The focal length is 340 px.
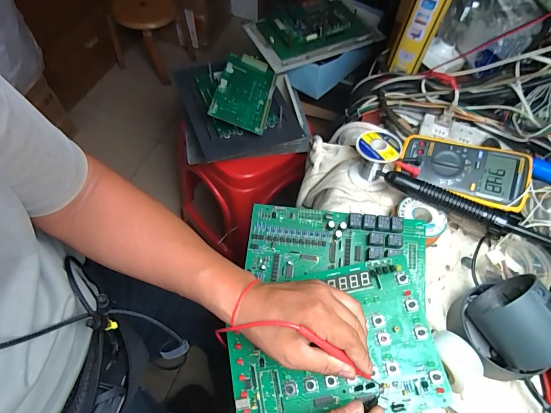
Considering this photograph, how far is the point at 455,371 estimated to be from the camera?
35.2cm

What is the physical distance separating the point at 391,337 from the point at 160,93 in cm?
151.9

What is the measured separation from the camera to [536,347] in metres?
0.336

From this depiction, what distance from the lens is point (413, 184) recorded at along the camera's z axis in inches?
18.46

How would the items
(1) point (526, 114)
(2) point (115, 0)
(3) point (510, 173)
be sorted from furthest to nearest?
(2) point (115, 0) > (1) point (526, 114) > (3) point (510, 173)

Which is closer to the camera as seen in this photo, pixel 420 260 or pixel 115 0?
pixel 420 260

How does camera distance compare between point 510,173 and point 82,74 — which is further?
point 82,74

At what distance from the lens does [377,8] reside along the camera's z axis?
98.7 centimetres

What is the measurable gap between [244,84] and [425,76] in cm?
37.3

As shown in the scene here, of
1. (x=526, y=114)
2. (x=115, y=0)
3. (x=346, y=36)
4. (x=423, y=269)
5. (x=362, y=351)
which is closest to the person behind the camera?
(x=362, y=351)

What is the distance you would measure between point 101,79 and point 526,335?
5.761ft

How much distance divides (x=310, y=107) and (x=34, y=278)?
32.45 inches

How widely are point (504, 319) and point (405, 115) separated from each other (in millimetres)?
400

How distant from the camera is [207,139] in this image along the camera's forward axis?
2.504ft

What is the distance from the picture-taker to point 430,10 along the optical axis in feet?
1.950

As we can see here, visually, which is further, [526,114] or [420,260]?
[526,114]

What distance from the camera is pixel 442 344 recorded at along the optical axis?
1.192ft

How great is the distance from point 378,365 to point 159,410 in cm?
39.1

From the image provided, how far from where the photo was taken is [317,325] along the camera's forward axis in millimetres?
295

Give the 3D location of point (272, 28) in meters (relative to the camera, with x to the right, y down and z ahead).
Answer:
(-0.006, -0.446, 0.897)

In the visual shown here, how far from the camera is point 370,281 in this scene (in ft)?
1.248

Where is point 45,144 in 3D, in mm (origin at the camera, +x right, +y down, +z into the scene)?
(-195, -52, 298)

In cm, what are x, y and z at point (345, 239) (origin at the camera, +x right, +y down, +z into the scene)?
(9.2, 4.5, 44.2)
